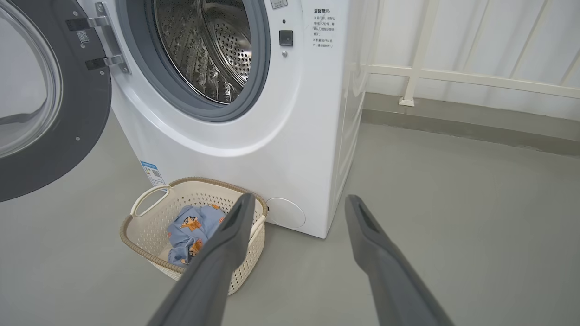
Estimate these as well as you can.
For my depth test, please say which of the white railing near (459, 75) and the basket near (149, 229) is the farther object.
=> The white railing, by depth.
Under 100cm from the camera, the point at (521, 265)? True or false?
=> true
What's the range from the camera to the clothes near (191, 229)?
=> I'd say 55.2cm.
Please tell me the depth of the point at (140, 282) as seen from the camera.
=> Approximately 50.8cm.
Camera distance of the point at (104, 43)?
=> Its depth is about 44.3cm.
Report the depth value at the point at (310, 92).
=> 35.9cm.
how far the basket near (149, 229) from the clothes near (191, 229)
=> 9.0cm or so.
